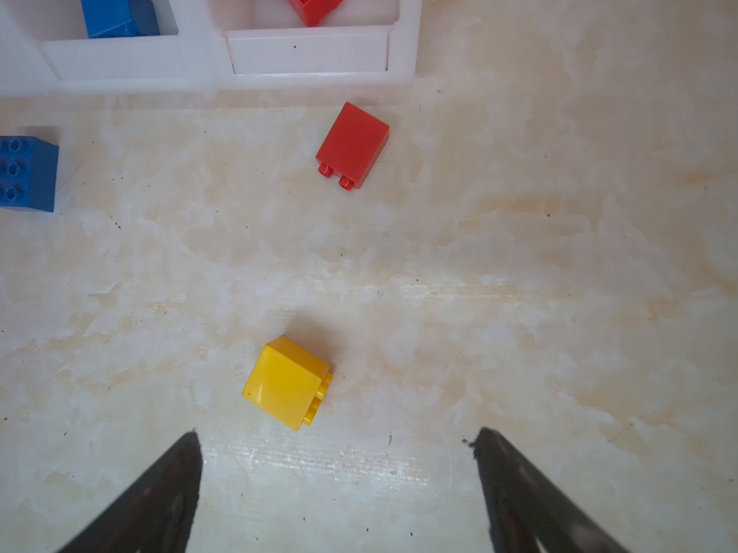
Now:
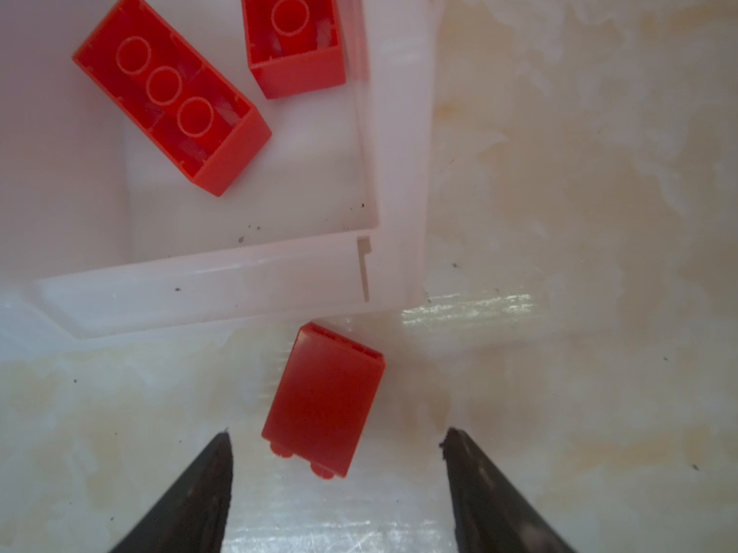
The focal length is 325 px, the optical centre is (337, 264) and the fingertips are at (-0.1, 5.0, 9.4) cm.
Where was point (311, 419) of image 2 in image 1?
[345, 147]
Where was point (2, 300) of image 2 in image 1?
[212, 34]
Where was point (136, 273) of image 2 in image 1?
[276, 33]
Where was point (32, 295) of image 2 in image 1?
[225, 38]
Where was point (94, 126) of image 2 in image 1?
out of view
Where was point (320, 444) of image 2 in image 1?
[348, 162]
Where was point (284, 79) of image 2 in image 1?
out of view
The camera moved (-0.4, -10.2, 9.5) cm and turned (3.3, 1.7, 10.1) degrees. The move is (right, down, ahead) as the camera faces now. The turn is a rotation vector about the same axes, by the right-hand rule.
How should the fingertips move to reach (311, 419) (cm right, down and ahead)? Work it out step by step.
Match in image 1: (345, 147)
Lens distortion: small, but non-square pixels can throw off triangulation
Depth by eye ≈ 11.0 cm
Right of the camera ≈ -0.9 cm
Down from the camera ≈ 4.9 cm
From the fingertips = (right, down, depth) − fingertips = (-0.9, 4.9, 11.0) − (-0.1, 5.0, 9.4) = (-0.8, -0.1, 1.6) cm
Between the fingers? maybe
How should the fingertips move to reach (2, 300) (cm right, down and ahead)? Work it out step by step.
Match in image 1: (212, 34)
Lens distortion: small, but non-square pixels can throw off triangulation
Depth by eye ≈ 8.5 cm
Right of the camera = (x − centre x) × depth / focal length = (2 − 337) × 8.5 / 325 = -8.8 cm
Down from the camera = (y − centre y) × depth / focal length = (300 − 264) × 8.5 / 325 = 0.9 cm
From the fingertips = (right, down, depth) − fingertips = (-8.8, 0.9, 8.5) − (-0.1, 5.0, 9.4) = (-8.7, -4.1, -0.9) cm
Between the fingers? no
